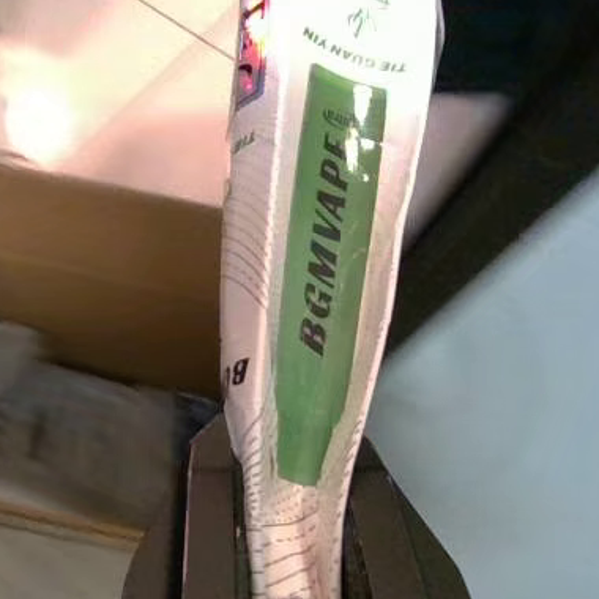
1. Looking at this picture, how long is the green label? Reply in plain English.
It's about 4.4cm long.
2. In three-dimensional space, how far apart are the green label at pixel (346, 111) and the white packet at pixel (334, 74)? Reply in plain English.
My estimate is 0.4cm.
